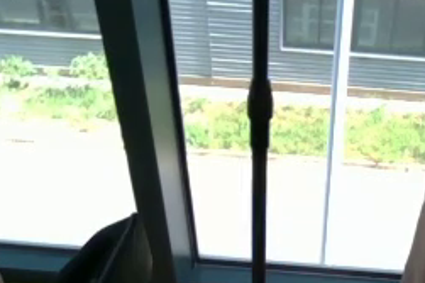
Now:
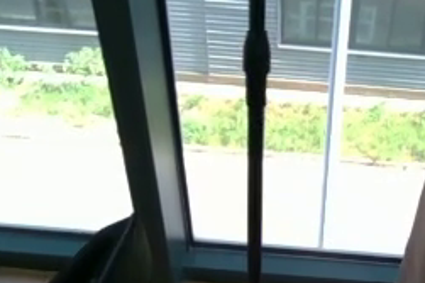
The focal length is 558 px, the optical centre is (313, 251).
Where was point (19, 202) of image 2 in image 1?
[26, 216]
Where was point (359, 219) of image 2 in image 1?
[361, 234]
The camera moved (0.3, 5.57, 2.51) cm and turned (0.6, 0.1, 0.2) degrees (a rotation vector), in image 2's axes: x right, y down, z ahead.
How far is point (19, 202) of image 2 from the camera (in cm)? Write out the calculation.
In image 1: (26, 216)
Lens distortion: small
Without the rotation = (26, 216) rotated by (-0.6, -0.1, -0.2) degrees = (25, 223)
Parallax in y = 223 − 202 = 21 px
Pixels from centre = 223 − 251 = -28 px
Depth = (focal length × move down − pixels from centre × move ahead) / parallax = (558 × 5.57 − (-28) × 2.51) / 21 = (3108.06 − (-70.28)) / 21 = 3178.34 / 21 = 151.3 cm
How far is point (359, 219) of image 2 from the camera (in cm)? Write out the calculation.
In image 1: (361, 234)
Lens distortion: small
Without the rotation = (361, 234) rotated by (-0.6, -0.1, -0.2) degrees = (360, 240)
Parallax in y = 240 − 219 = 21 px
Pixels from centre = 240 − 251 = -11 px
Depth = (focal length × move down − pixels from centre × move ahead) / parallax = (558 × 5.57 − (-11) × 2.51) / 21 = (3108.06 − (-27.61)) / 21 = 3135.67 / 21 = 149.3 cm
